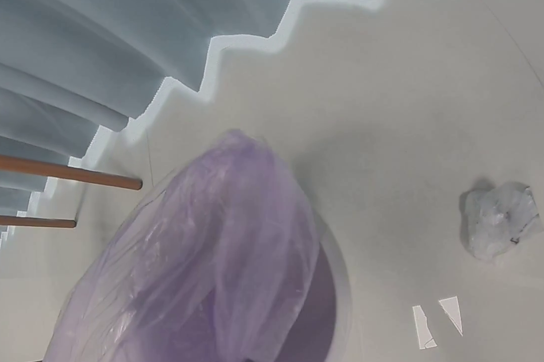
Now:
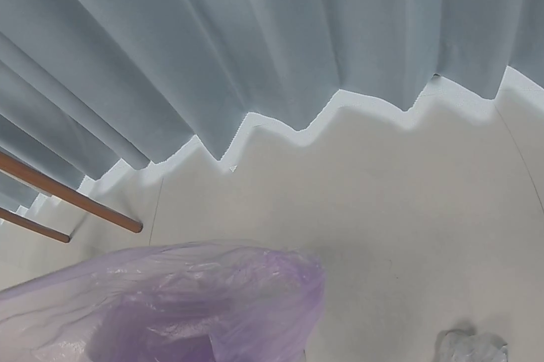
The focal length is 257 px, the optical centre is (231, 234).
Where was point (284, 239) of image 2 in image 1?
[285, 146]
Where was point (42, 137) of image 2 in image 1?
[15, 133]
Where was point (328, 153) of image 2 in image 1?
[304, 52]
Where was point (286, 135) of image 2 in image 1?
[257, 46]
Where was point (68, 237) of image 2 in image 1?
[74, 221]
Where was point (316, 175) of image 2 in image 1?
[298, 76]
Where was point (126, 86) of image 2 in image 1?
[82, 48]
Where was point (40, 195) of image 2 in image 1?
[33, 193]
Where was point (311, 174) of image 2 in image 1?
[293, 77]
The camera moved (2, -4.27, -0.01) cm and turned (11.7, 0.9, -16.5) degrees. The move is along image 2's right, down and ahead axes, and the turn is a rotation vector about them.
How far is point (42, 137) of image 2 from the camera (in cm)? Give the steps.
Match in image 1: (15, 133)
Lens distortion: too large to triangulate
Depth by eye ≈ 56.5 cm
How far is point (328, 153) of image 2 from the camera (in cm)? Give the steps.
Match in image 1: (304, 52)
Lens distortion: too large to triangulate
Depth by eye ≈ 48.2 cm
